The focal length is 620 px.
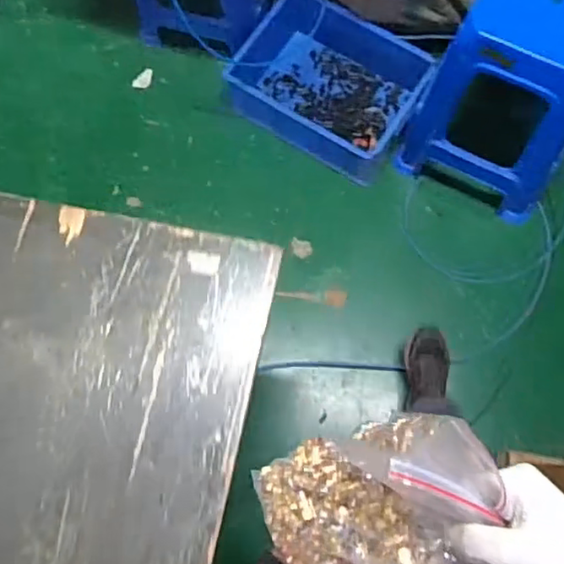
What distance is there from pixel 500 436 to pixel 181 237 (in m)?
1.028

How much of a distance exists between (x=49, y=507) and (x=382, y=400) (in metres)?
1.006

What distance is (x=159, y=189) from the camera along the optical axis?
178.3 cm

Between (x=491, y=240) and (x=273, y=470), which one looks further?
(x=491, y=240)

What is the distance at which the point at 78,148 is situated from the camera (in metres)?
1.782

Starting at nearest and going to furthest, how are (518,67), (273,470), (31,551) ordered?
(273,470)
(31,551)
(518,67)

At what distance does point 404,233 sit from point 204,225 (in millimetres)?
563

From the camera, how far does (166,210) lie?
5.831 feet

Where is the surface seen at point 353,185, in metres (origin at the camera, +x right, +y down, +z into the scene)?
(0.201, -0.270, 1.750)

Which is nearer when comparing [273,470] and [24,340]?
[273,470]

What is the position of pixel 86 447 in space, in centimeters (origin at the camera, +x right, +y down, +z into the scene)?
(-25.9, 22.1, 83.5)

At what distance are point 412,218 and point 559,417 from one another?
28.27 inches

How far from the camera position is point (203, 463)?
0.819 metres

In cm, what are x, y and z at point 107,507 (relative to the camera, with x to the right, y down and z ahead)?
(-22.8, 29.5, 81.7)

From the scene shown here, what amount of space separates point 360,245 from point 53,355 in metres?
1.038

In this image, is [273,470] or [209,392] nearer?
[273,470]

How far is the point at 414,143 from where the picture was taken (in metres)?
1.755

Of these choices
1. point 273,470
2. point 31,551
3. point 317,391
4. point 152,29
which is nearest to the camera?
point 273,470

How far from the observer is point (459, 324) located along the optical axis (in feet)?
5.277

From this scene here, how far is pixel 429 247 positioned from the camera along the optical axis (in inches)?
67.14

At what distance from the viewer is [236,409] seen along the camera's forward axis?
2.768ft

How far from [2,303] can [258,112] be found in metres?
1.050

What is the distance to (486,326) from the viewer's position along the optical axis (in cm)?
161.0
